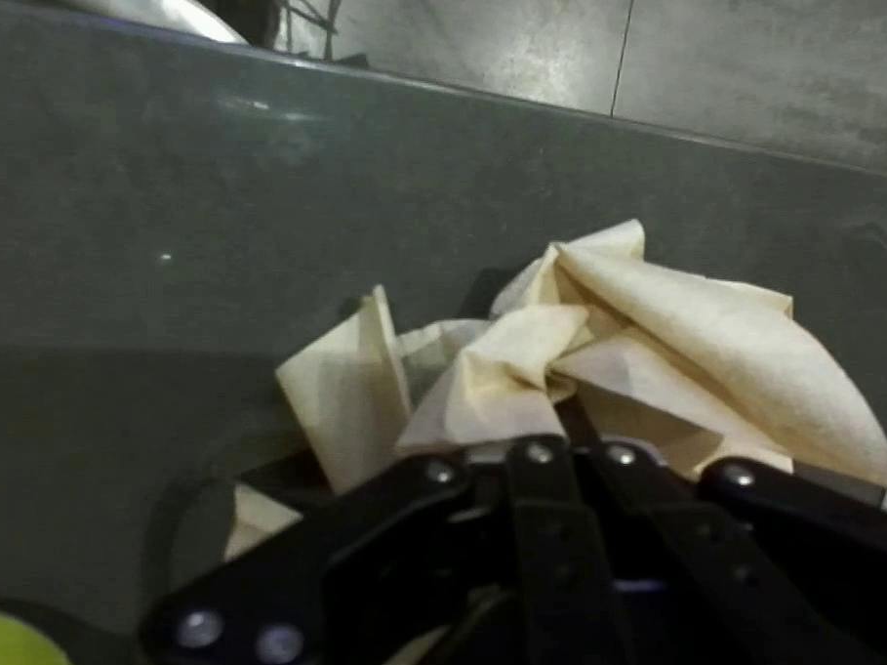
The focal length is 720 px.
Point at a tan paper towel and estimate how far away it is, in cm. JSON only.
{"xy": [692, 367], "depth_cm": 15.0}
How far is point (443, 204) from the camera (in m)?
0.18
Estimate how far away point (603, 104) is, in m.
1.07
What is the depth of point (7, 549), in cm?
16.7
